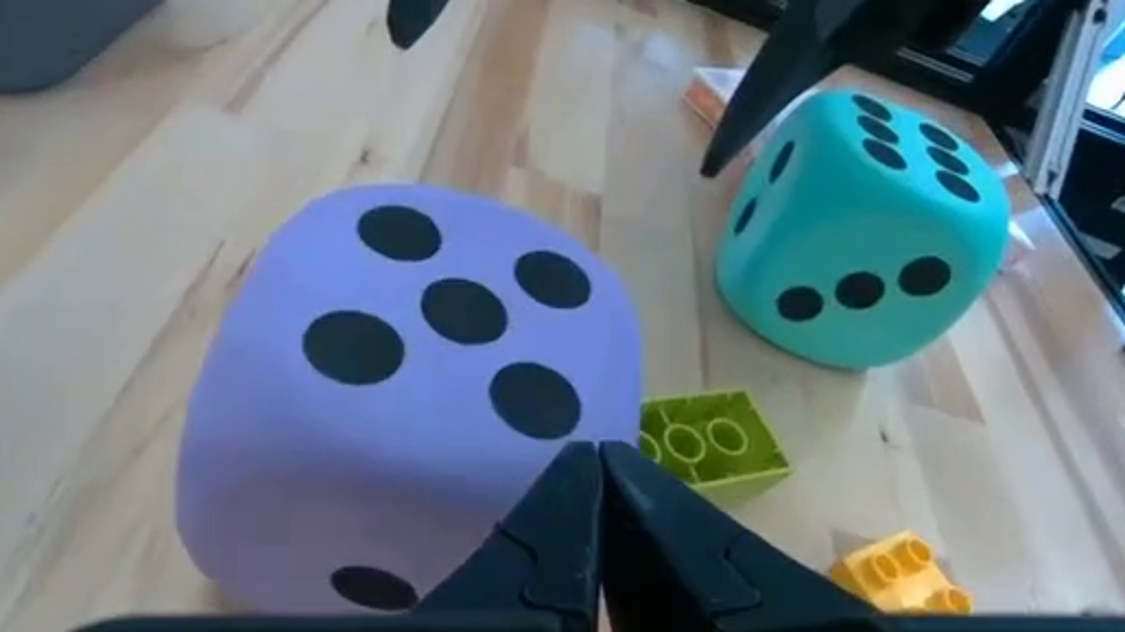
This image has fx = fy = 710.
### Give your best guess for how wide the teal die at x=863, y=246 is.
I'd put it at 3.8 in.

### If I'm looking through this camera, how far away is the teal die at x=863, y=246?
It's roughly 9.7 in from the lens.

